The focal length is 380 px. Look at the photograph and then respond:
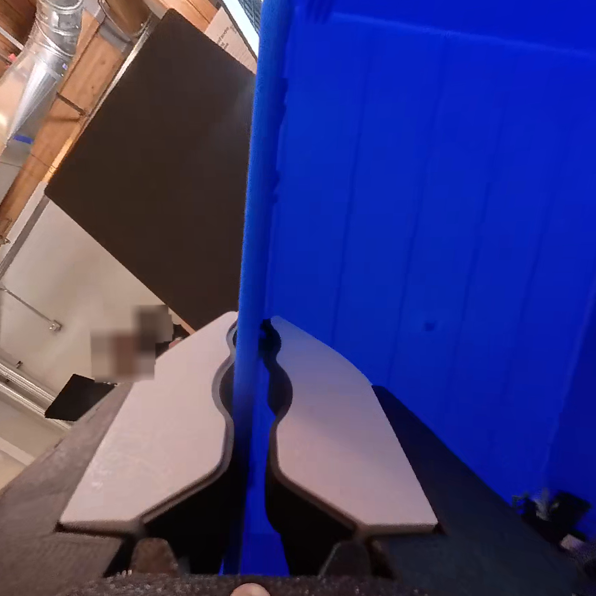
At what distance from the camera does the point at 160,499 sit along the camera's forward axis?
6.0 cm

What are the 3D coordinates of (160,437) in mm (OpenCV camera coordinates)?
(-29, 29, 73)

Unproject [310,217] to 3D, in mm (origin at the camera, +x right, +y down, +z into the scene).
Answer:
(4, -37, 195)

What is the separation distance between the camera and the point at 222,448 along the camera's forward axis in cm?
7.2

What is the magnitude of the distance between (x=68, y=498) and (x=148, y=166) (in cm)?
50.2

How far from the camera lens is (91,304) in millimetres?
4529

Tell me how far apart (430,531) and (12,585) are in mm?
65

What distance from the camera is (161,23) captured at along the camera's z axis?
50.0 cm

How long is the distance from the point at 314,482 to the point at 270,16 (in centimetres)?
10.0

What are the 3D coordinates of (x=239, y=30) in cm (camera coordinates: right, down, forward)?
(-7.3, -30.2, 48.0)

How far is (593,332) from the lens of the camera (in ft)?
0.740

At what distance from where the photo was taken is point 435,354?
21.3 cm

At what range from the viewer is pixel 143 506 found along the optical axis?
0.058 metres

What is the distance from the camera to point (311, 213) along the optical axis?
195 mm

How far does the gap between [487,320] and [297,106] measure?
0.148 m

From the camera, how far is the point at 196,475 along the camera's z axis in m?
0.065
